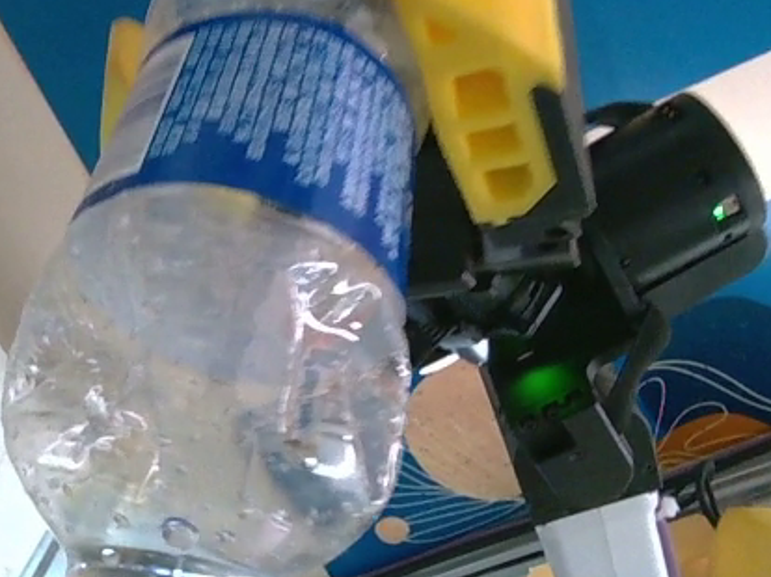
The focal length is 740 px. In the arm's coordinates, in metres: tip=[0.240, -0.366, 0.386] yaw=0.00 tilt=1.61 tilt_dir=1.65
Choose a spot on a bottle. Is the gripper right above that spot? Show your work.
Bottle: pixel (209, 371)
Where the gripper would land: (323, 555)
Offset right in the picture ≈ -0.028 m
Offset up in the picture ≈ 0.004 m
Picture right, in the arm's axes = (cos(yaw), sin(yaw)) = (cos(0.00), sin(0.00)) = (1.000, 0.000)
Picture up, in the arm's axes = (-sin(yaw), cos(yaw)) = (0.000, 1.000)
Move = offset right × picture right + offset up × picture up = -0.028 × (1.000, 0.000) + 0.004 × (0.000, 1.000) = (-0.028, 0.004) m
Goal = tip + move = (0.240, -0.366) + (-0.028, 0.004) = (0.212, -0.362) m
Length of the move = √((-0.028)² + 0.004²) = 0.028 m
Lined up (within 0.02 m)? 0.028 ≥ 0.02, so no
